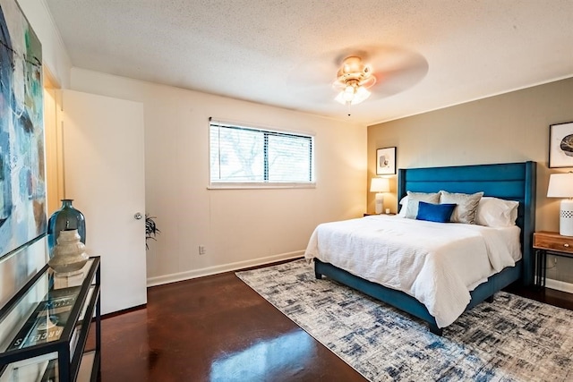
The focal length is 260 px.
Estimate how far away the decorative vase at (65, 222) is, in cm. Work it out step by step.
Edge pixels: (71, 199), (50, 256)
Physical size ≈ 39.1 cm
Size in pixels = √((71 - 50)² + (256 - 199)²) = 61 px
Distance from the camera = focal length × physical size / size in pixels = 260 × 39.1 / 61 = 166.7 cm
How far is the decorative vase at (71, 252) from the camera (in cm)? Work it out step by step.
Edge pixels: (68, 228), (68, 276)
Physical size ≈ 27.1 cm
Size in pixels = 276 - 228 = 48 px
Distance from the camera = focal length × physical size / size in pixels = 260 × 27.1 / 48 = 146.8 cm
